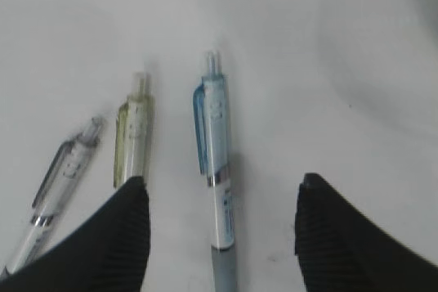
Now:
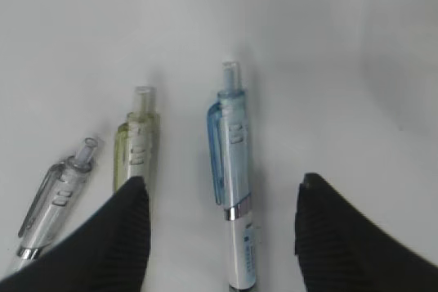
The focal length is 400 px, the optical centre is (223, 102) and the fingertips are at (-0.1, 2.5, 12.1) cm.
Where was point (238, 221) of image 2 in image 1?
[218, 186]
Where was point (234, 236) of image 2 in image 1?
[214, 200]
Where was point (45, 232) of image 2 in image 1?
[55, 202]
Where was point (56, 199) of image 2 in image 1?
[66, 171]
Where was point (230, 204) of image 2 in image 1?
[211, 173]
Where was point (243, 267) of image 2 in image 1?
[223, 228]
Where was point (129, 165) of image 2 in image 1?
[128, 139]
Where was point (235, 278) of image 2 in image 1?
[216, 238]
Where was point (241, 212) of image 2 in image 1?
[221, 179]
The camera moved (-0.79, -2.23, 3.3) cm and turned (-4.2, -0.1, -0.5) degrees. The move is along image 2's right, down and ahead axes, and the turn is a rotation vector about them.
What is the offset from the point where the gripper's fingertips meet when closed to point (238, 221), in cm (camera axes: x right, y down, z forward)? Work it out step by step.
Same point in image 1: (218, 186)
Lens distortion: small
Corrected for the turn = (218, 186) rotated by (4.2, 0.1, 0.5) degrees = (218, 156)
Shift in y = 156 − 221 = -65 px
Pixels from centre = 156 − 102 = 54 px
Depth = (focal length × move down − pixels from centre × move ahead) ÷ shift = (400 × (-2.23) − 54 × 3.3) ÷ (-65) = (-892 − 178.2) ÷ (-65) = -1070.2 ÷ (-65) = 16.5 cm
Right of the camera = (x − centre x) × depth ÷ focal length = (238 − 223) × 16.5 ÷ 400 = 0.6 cm
Down from the camera = (y − centre y) × depth ÷ focal length = (221 − 102) × 16.5 ÷ 400 = 4.9 cm
From the fingertips = (right, down, depth) − fingertips = (0.6, 4.9, 16.5) − (-0.1, 2.5, 12.1) = (0.7, 2.4, 4.4) cm
Between the fingers? no
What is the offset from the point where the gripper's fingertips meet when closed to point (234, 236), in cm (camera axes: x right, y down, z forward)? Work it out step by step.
Same point in image 1: (214, 200)
Lens distortion: small
Corrected for the turn = (214, 200) rotated by (4.2, 0.1, 0.5) degrees = (214, 169)
Shift in y = 169 − 236 = -67 px
Pixels from centre = 169 − 102 = 67 px
Depth = (focal length × move down − pixels from centre × move ahead) ÷ shift = (400 × (-2.23) − 67 × 3.3) ÷ (-67) = (-892 − 221.1) ÷ (-67) = -1113.1 ÷ (-67) = 16.6 cm
Right of the camera = (x − centre x) × depth ÷ focal length = (234 − 223) × 16.6 ÷ 400 = 0.5 cm
Down from the camera = (y − centre y) × depth ÷ focal length = (236 − 102) × 16.6 ÷ 400 = 5.6 cm
From the fingertips = (right, down, depth) − fingertips = (0.5, 5.6, 16.6) − (-0.1, 2.5, 12.1) = (0.6, 3.1, 4.5) cm
Between the fingers? no
